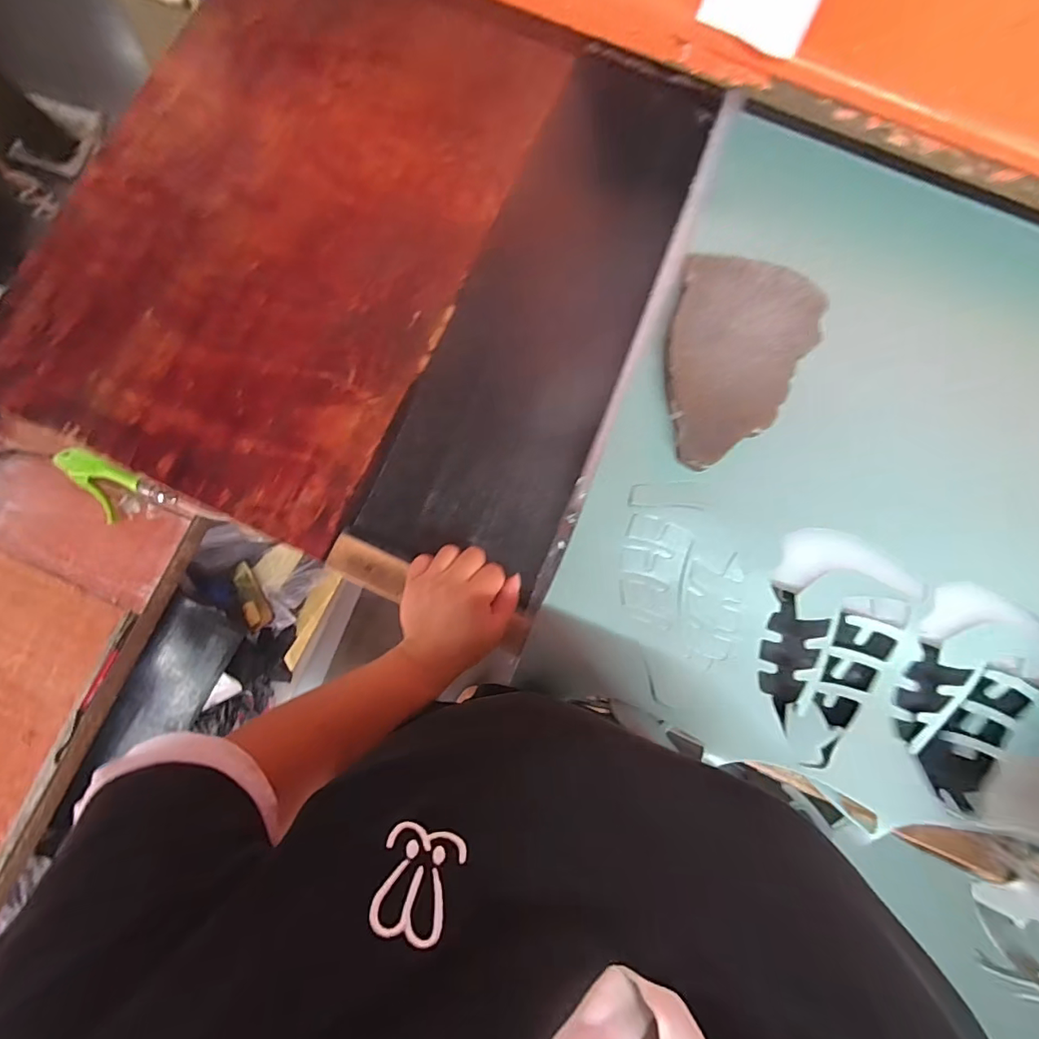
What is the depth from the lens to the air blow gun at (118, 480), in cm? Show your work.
Opposite edges: (64, 448), (160, 506)
Real span across the line of sight ≈ 15.3 cm
Span in the image = √((160 - 64)² + (506 - 448)²) = 112 px
Focal length ≈ 510 px
Depth = focal length · real span / span in the image = 510 · 15.3 / 112 = 69.7 cm
